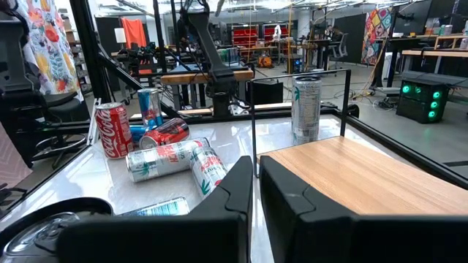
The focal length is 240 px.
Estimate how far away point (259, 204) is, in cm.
36.5
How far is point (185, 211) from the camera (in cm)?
28.2
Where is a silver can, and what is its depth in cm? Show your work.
Pixel: (308, 84)
Edge pixels: (291, 109), (319, 111)
Size in pixels = sqrt((319 - 291)^2 + (111 - 109)^2) = 28 px
True size ≈ 5.9 cm
Depth = focal length * true size / size in pixels = 240 * 5.9 / 28 = 50.6 cm
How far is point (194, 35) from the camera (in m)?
0.781
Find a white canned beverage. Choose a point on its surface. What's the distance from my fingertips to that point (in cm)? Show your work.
Where the fingertips would meet: pixel (255, 172), depth ≈ 10.9 cm
White canned beverage: pixel (156, 161), depth ≈ 41.9 cm
Forward = object depth - fingertip depth = 41.9 - 10.9 = 31.0 cm
Right of the fingertips ≈ -14.5 cm
Down from the fingertips ≈ 3.5 cm
Straight-line distance = sqrt(forward^2 + right^2 + down^2) = sqrt(31.0^2 + (-14.5)^2 + 3.5^2) = 34.4 cm
